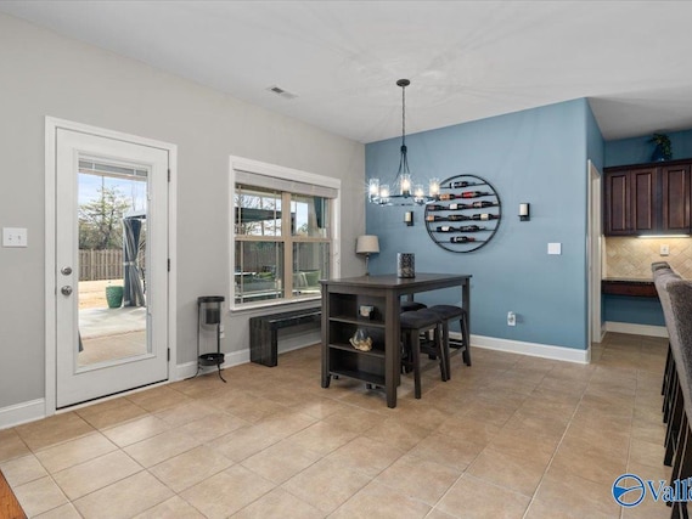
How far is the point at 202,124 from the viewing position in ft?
12.7

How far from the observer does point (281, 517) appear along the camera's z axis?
1.81 meters

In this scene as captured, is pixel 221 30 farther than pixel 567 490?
Yes

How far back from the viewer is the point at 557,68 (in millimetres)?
3499

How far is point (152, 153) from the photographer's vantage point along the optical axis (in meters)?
3.49

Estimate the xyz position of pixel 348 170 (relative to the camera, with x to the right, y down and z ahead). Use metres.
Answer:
(0.04, -1.30, 5.77)

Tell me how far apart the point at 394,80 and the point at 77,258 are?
3.11 meters

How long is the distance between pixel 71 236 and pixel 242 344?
76.0 inches

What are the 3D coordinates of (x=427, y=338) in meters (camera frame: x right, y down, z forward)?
(0.89, 0.86, 4.29)

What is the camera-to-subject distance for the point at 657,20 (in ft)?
9.02

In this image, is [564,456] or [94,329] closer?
[564,456]

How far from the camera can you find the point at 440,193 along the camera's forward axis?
5217 mm

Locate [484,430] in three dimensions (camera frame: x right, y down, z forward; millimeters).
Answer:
(932, 1152, 2651)

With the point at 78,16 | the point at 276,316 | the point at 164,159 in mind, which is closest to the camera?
the point at 78,16

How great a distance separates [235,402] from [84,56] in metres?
2.95

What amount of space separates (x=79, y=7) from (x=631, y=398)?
502 cm

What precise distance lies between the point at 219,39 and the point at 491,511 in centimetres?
353

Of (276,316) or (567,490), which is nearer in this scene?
(567,490)

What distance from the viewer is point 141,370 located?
345 cm

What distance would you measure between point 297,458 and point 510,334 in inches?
129

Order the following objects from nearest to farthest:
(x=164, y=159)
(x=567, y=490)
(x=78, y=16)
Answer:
1. (x=567, y=490)
2. (x=78, y=16)
3. (x=164, y=159)

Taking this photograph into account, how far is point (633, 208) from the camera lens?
17.5ft

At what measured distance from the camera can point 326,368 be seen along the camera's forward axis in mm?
3488
